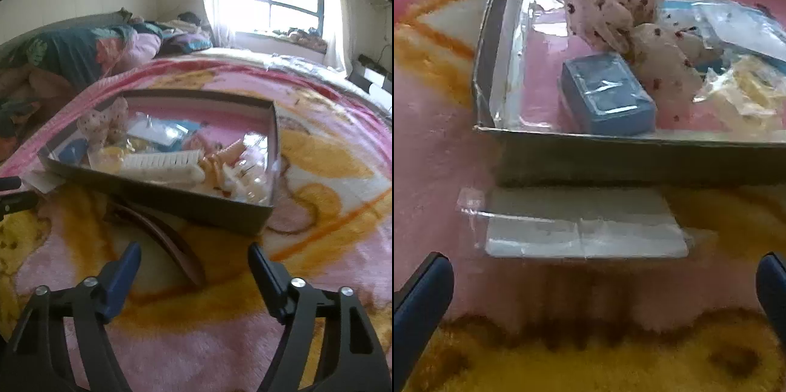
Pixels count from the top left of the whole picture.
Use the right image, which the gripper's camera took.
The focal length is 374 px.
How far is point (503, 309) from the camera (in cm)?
12.4
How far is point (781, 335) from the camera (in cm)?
8.7
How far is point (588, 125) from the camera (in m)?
0.15
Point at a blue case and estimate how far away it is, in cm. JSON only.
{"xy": [606, 97], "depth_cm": 15.4}
